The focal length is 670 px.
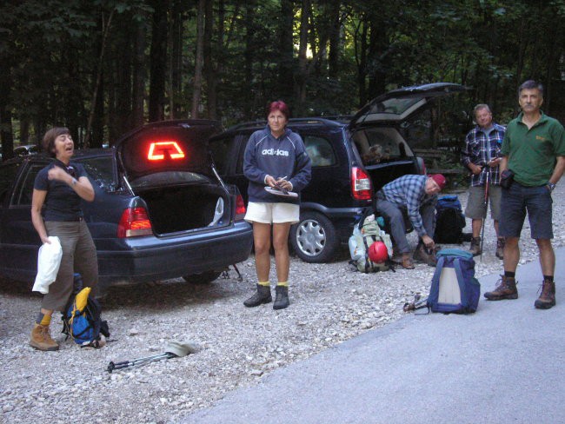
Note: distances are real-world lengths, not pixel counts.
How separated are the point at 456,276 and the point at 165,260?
107 inches

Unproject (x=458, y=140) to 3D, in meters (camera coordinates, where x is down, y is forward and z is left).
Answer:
(-2.26, 21.28, -5.55)

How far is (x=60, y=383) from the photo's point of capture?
4785 mm

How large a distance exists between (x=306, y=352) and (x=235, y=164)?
4775 millimetres

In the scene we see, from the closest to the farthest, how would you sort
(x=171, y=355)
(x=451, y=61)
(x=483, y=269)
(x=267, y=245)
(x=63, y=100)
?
(x=171, y=355) < (x=267, y=245) < (x=483, y=269) < (x=63, y=100) < (x=451, y=61)

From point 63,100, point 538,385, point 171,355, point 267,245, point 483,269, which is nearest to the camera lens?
point 538,385

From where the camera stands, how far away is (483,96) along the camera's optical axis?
2488 centimetres

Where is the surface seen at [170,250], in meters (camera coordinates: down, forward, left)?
(0.37, 6.45, 1.07)

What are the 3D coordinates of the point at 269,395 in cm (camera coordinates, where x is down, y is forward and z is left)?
(120, 439, 9)

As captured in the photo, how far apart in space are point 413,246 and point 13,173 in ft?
18.3

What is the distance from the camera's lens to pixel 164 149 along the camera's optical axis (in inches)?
281

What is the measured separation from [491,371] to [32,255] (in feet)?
15.3

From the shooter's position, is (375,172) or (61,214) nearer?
(61,214)

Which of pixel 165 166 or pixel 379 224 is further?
pixel 379 224

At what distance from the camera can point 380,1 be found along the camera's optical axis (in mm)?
16734

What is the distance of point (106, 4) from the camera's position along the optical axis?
10859mm

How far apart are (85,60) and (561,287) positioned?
10.9 metres

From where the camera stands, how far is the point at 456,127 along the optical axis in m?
21.3

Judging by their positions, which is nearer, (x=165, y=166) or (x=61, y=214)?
(x=61, y=214)

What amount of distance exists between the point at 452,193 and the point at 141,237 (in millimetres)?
12488

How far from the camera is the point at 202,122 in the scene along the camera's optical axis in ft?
23.5

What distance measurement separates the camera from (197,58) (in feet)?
46.7

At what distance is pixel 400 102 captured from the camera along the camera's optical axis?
358 inches
